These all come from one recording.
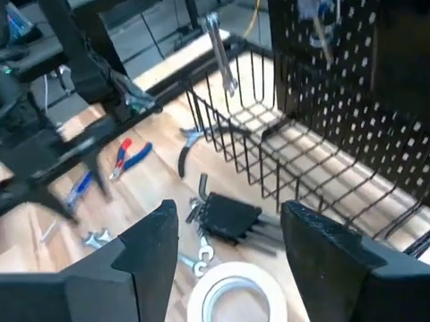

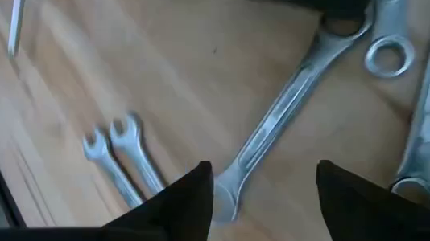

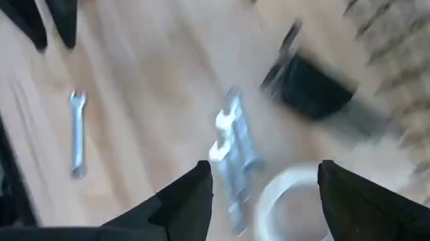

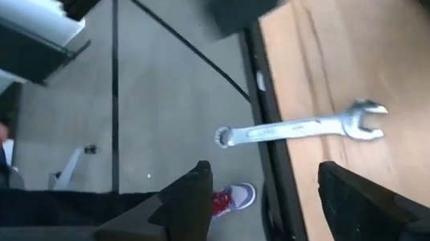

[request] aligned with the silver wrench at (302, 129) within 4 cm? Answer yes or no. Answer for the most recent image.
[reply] yes
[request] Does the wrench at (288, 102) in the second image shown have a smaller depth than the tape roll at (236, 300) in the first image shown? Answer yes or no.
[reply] yes
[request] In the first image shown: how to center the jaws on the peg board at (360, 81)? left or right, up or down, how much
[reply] right 17.5 cm, up 2.6 cm
